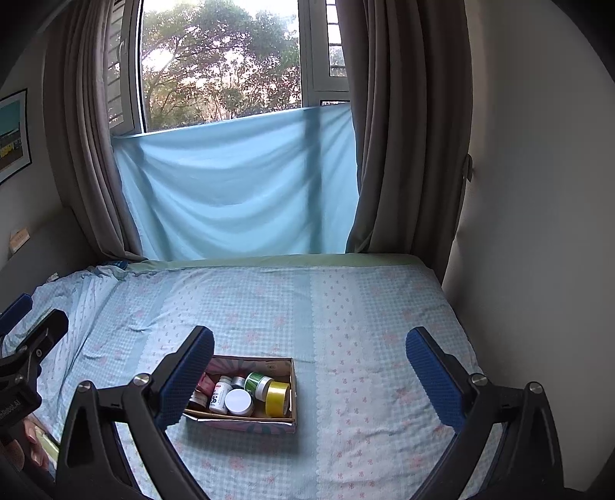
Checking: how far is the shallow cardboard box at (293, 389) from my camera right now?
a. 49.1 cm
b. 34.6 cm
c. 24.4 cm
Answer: a.
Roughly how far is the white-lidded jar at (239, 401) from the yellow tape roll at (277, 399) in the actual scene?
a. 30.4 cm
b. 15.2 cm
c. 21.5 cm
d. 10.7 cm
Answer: d.
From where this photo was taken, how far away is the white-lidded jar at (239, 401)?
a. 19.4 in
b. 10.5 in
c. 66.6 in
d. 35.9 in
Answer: a.
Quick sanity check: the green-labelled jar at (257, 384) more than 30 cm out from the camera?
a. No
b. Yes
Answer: b.
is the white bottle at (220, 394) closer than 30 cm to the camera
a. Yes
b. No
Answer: b.
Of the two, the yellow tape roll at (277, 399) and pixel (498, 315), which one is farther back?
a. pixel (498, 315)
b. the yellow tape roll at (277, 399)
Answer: a.
